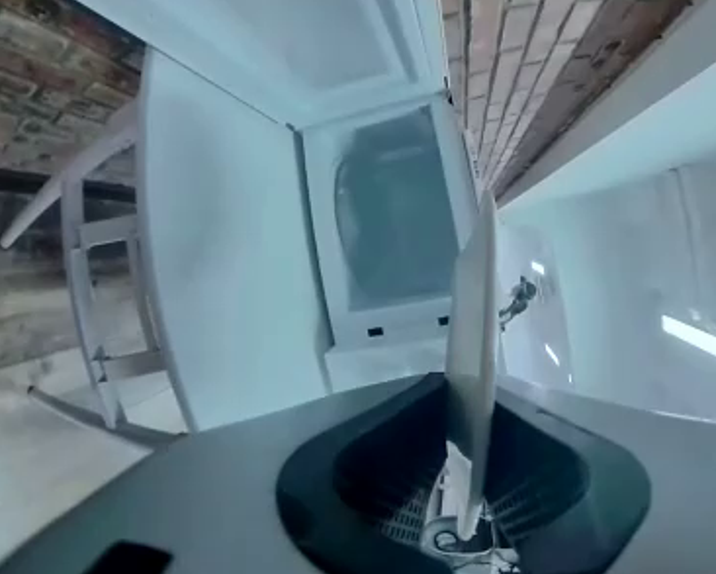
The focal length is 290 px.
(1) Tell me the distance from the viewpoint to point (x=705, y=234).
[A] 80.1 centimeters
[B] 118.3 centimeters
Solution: B
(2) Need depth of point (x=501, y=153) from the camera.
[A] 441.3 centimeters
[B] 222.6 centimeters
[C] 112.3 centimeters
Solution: C
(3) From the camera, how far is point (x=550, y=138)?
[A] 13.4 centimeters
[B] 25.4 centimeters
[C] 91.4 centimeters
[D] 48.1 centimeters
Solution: C
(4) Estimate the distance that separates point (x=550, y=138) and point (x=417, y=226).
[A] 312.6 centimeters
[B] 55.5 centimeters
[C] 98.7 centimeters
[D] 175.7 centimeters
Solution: C
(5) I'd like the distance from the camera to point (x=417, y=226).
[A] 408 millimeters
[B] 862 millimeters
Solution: A
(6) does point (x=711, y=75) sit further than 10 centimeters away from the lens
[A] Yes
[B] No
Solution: A
